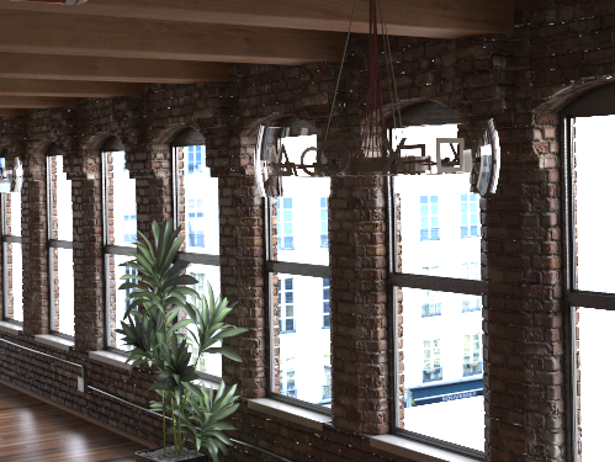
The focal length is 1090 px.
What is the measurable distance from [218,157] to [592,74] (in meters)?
3.67

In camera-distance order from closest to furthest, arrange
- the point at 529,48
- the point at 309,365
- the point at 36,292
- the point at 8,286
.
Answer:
1. the point at 529,48
2. the point at 309,365
3. the point at 36,292
4. the point at 8,286

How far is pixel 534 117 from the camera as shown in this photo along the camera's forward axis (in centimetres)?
588

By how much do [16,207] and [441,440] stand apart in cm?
750

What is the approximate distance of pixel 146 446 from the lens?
976 cm

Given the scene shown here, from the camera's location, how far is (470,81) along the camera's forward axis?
5972 mm

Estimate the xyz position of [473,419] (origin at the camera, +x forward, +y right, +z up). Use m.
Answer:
(6.64, 0.98, -1.12)

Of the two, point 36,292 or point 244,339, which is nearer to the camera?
point 244,339

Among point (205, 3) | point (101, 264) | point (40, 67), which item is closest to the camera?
point (205, 3)

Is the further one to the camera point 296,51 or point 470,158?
point 296,51

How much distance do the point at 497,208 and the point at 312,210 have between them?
204 centimetres

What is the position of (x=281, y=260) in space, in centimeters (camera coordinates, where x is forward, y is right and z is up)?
(828, -20, -22)

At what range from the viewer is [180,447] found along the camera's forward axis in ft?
26.8

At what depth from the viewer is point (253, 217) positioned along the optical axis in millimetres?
8356

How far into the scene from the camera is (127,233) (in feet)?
34.1

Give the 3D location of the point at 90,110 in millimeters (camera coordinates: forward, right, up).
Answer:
(10444, -2107, 1172)

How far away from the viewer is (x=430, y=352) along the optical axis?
693 centimetres

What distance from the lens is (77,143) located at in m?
10.7

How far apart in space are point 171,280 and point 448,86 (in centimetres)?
266

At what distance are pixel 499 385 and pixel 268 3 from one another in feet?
8.45

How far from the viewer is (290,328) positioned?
322 inches

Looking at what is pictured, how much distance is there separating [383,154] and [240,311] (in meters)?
5.29
